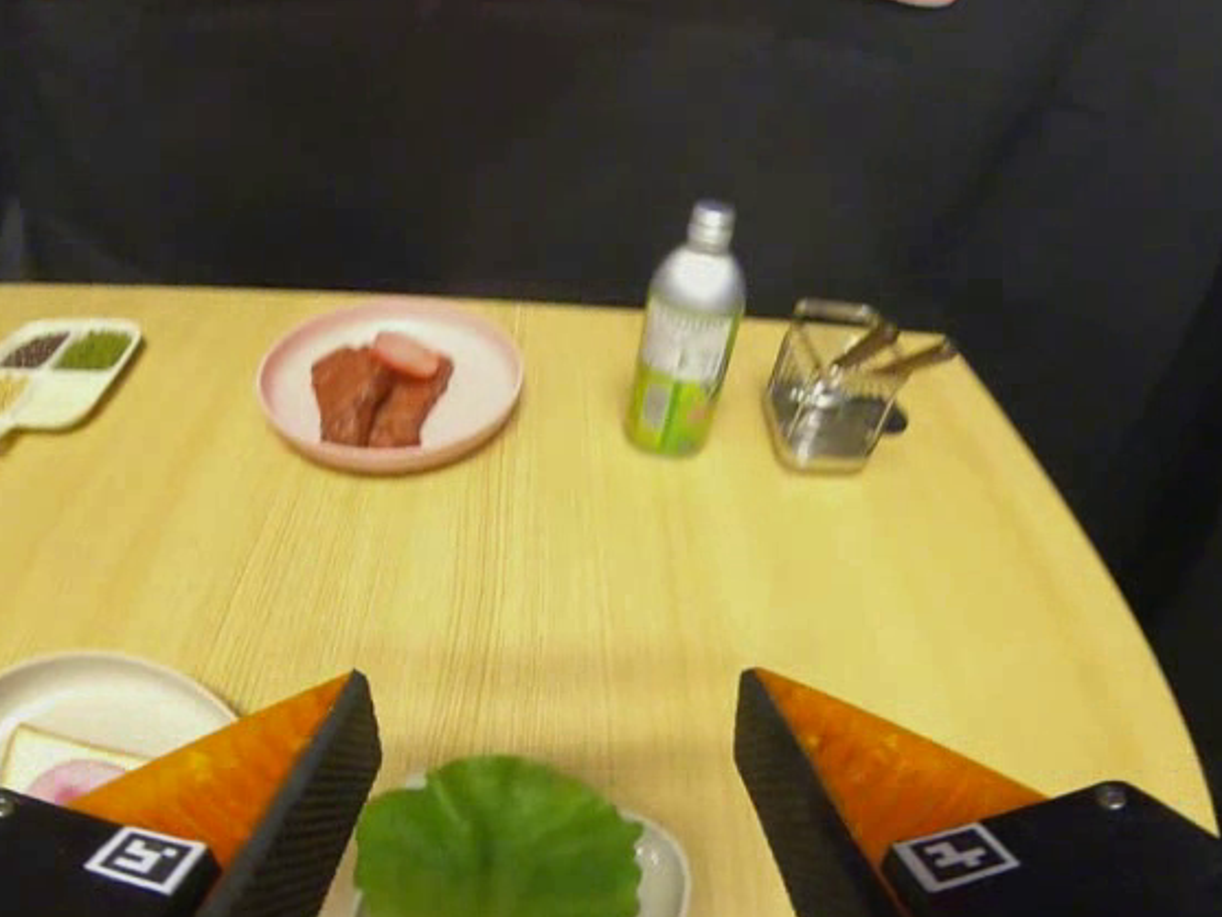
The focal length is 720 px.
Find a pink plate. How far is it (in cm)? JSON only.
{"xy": [453, 330], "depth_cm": 62.6}
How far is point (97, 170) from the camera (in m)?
0.71
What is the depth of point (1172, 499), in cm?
70.9
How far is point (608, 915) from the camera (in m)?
0.22
